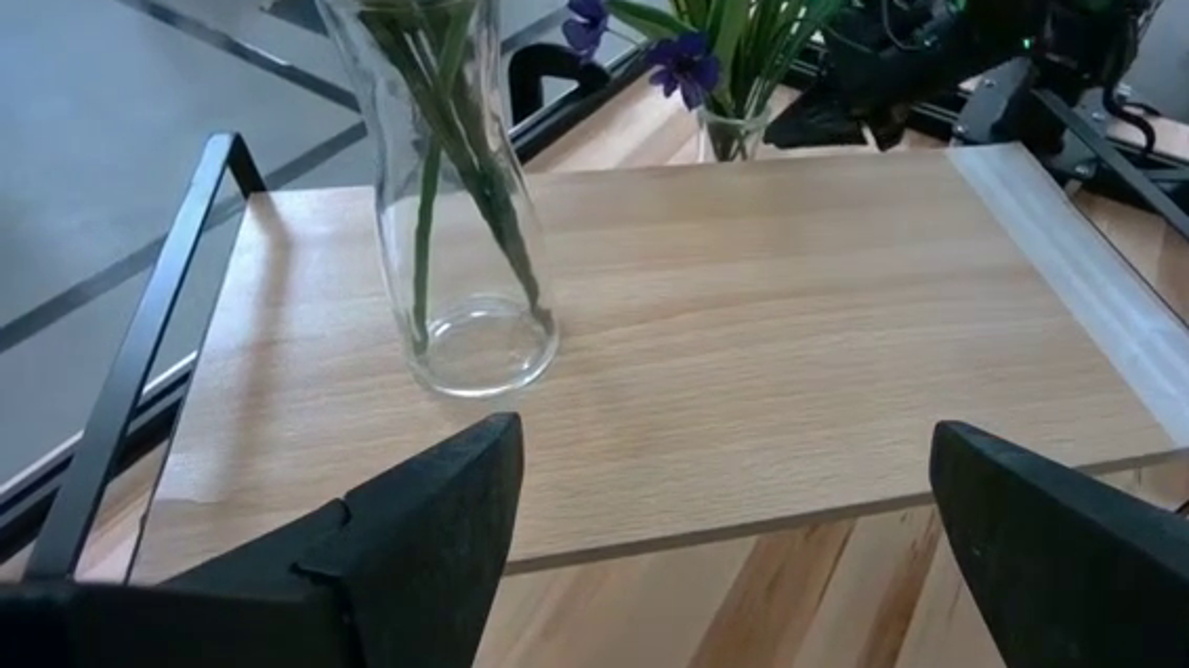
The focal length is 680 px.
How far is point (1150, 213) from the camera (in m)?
0.616
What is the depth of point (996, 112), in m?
0.633
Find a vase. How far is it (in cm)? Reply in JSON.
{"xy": [729, 137], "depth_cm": 40.1}
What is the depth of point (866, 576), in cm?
36.9
